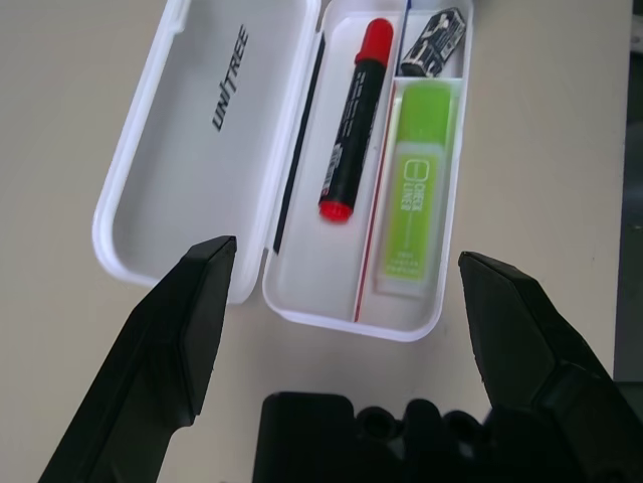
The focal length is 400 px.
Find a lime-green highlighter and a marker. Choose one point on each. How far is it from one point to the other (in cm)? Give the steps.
Lime-green highlighter: at (418, 170), depth ≈ 20.0 cm
Marker: at (340, 186), depth ≈ 20.3 cm
Offset across the image ≈ 4.0 cm
Depth offset = 20.3 − 20.0 = 0.3 cm
Straight-line distance = √(offset across the image² + depth offset²) = √(4.0² + 0.3²) = 4.0 cm
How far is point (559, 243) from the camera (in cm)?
18.7
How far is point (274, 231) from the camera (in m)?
0.210
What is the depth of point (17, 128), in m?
0.282
